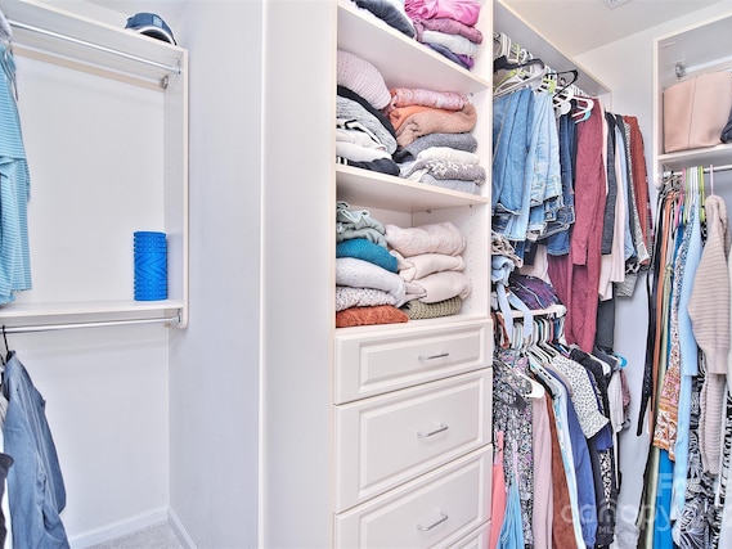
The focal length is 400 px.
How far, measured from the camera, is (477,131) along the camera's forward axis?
133cm

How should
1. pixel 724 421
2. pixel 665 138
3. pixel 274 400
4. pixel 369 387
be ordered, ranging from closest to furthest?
pixel 369 387 < pixel 274 400 < pixel 724 421 < pixel 665 138

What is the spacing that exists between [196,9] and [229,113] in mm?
598

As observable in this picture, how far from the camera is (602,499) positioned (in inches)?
58.2

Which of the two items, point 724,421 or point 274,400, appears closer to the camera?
point 274,400

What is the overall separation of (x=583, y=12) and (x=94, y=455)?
2.82m

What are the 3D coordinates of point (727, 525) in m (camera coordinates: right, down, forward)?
(1.25, 0.86, 1.36)

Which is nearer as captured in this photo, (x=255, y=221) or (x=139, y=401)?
(x=255, y=221)

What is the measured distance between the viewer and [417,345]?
1.04 metres

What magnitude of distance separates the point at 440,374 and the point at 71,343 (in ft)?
4.91

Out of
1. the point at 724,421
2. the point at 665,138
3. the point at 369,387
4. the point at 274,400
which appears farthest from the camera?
the point at 665,138

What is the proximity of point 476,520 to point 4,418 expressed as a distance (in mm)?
1402

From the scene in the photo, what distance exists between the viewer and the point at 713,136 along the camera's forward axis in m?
1.51

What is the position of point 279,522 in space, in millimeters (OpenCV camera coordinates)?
(-238, 690, 1131)

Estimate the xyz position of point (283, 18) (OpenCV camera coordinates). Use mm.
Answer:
(-222, -695, 1104)

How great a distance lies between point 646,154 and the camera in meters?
1.85

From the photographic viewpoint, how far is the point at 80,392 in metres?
1.69

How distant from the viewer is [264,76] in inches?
46.9

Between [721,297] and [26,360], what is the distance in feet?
8.32

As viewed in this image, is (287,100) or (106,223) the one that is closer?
(287,100)

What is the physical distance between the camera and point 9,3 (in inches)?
48.5

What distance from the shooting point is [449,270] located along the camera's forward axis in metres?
1.31

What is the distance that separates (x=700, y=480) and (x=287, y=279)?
166 cm
